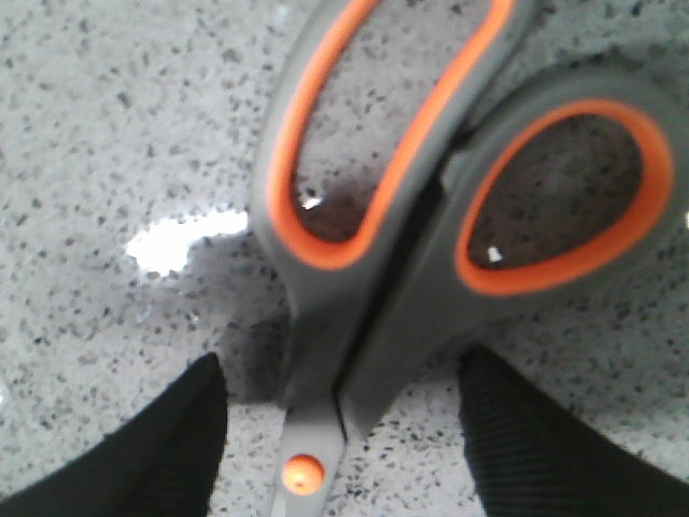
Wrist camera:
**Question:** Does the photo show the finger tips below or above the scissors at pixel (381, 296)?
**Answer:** below

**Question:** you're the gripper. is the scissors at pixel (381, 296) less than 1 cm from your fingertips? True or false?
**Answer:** false

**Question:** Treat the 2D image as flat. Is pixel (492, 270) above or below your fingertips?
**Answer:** above

